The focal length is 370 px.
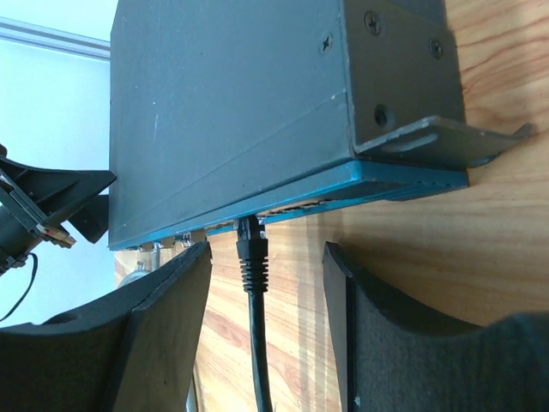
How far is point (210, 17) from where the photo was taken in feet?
0.529

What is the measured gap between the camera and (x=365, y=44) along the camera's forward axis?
3.39 inches

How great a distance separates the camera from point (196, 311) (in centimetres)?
12.2

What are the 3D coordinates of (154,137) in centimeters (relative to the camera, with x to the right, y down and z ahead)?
(-8.0, -4.6, 24.8)

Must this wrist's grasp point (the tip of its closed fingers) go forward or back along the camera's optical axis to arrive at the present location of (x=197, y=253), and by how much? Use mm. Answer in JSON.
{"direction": "back", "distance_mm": 20}

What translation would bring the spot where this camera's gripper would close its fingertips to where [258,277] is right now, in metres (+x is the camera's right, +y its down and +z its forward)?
(-0.003, 0.011, 0.002)

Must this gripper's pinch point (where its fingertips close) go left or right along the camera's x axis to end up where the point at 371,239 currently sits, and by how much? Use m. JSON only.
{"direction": "right", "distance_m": 0.039}

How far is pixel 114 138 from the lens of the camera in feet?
1.404

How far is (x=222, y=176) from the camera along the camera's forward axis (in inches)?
5.64

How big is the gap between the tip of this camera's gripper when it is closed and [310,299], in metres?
0.034

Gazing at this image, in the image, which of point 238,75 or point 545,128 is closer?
point 545,128

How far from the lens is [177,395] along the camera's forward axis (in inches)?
3.93

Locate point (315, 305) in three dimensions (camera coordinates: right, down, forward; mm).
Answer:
(18, 44, 162)

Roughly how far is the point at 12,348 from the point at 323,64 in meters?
0.082

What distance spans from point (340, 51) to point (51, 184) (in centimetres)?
40.5

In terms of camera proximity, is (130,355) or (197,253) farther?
(197,253)

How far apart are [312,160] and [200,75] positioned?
10.3cm

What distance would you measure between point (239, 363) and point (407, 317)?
0.578 ft

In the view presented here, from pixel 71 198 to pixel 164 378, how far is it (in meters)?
0.369

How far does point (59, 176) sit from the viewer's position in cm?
40.2

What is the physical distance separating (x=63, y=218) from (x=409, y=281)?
0.387 metres

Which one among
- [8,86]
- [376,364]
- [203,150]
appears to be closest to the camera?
[376,364]

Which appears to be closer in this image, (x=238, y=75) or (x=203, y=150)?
(x=238, y=75)

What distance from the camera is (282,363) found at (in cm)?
18.4

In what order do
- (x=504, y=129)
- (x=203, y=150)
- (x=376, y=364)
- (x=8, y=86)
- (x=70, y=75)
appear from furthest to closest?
(x=70, y=75) → (x=8, y=86) → (x=203, y=150) → (x=504, y=129) → (x=376, y=364)

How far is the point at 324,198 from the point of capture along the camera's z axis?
11.5 centimetres

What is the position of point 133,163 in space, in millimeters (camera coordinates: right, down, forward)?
(-120, -36, 316)
